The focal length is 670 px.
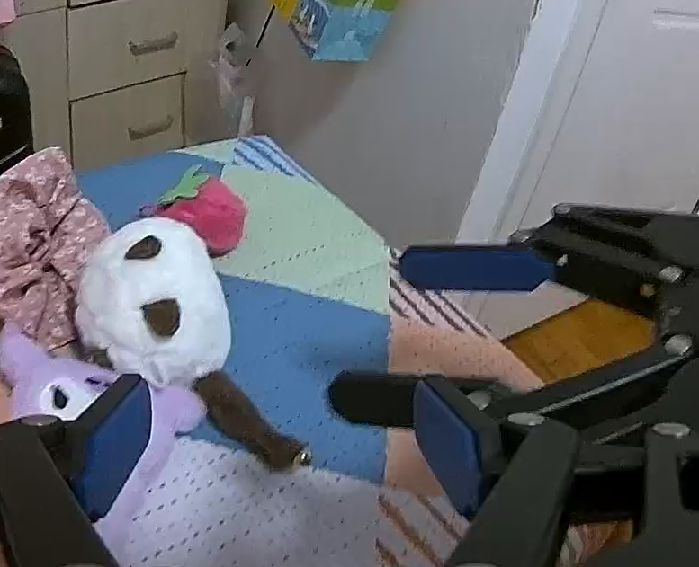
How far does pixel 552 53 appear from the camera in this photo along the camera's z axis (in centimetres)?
82.1

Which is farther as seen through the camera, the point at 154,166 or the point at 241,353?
the point at 154,166

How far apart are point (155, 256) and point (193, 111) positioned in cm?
106.9

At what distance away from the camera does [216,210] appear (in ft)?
1.296

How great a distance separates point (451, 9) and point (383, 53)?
6.03 inches

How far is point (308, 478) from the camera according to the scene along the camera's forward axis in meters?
0.316

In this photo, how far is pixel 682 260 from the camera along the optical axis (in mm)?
214

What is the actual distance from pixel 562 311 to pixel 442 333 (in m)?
1.149

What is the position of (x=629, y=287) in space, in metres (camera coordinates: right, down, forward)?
(0.097, 0.003, 0.218)

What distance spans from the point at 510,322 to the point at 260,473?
1047 millimetres

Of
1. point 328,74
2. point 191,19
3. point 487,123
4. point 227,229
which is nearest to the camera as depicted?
point 227,229

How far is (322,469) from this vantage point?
0.322m

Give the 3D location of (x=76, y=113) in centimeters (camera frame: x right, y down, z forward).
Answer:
(-49.9, -31.0, 113.4)

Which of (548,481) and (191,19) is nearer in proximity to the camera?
(548,481)

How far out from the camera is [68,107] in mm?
1114

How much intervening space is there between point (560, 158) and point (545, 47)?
243 mm

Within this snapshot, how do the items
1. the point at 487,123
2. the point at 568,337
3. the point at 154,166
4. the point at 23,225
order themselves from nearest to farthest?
the point at 23,225 < the point at 154,166 < the point at 487,123 < the point at 568,337

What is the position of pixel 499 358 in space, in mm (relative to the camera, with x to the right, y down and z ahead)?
(94, 47, 410)

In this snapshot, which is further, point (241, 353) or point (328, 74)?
point (328, 74)

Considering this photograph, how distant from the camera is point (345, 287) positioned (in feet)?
1.387

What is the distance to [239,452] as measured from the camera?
0.318 metres

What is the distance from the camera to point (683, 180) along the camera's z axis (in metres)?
1.396

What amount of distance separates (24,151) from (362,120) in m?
0.527
